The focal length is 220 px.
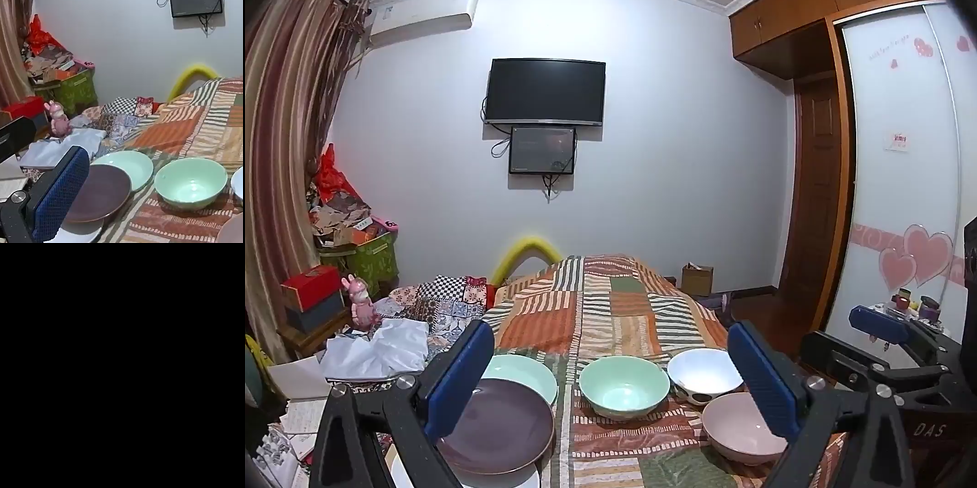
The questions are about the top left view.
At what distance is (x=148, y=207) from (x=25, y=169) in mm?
745

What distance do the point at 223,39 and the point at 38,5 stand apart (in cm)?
198.5

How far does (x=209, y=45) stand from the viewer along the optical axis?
1.582m

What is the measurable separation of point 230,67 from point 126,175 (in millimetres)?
1473

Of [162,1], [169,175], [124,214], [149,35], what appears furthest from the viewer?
[149,35]

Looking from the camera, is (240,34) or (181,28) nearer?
(240,34)

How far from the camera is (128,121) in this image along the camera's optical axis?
1310 mm

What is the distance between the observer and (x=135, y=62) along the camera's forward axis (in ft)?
6.320

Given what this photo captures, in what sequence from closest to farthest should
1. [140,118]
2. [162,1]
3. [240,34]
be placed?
[140,118], [240,34], [162,1]

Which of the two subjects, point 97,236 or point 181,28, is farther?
point 181,28

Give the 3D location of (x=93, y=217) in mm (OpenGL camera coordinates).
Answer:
(-64, -189, -414)

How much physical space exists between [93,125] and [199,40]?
103.8cm

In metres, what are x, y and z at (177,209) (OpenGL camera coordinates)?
(0.099, -0.174, -0.403)

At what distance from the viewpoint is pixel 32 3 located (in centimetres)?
209.1

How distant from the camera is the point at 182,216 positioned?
1.248ft

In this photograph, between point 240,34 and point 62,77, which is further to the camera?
point 62,77

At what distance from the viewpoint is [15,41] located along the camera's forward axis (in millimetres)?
1850

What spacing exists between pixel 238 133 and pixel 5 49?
193.5 centimetres

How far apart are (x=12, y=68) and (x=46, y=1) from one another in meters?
0.853

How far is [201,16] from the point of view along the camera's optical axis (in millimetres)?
1507

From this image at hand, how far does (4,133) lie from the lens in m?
0.128

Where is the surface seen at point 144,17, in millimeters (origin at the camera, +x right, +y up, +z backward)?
(167, 856, -1714)

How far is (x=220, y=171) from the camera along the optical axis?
0.421 m
